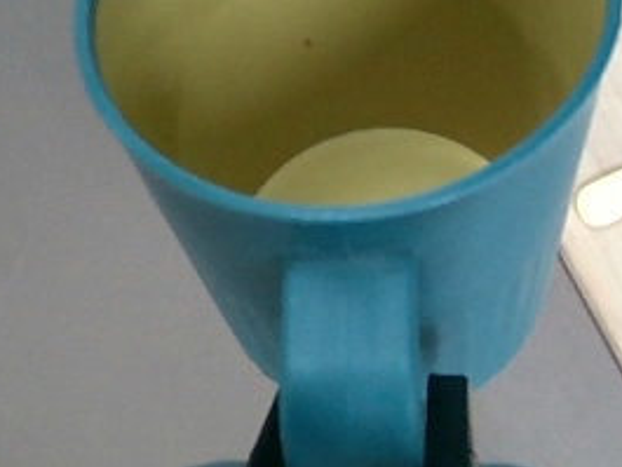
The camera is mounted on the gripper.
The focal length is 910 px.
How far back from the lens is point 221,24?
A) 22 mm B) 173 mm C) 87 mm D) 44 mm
B
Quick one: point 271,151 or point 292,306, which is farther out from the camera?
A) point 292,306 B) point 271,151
B
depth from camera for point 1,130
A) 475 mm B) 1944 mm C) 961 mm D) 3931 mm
A
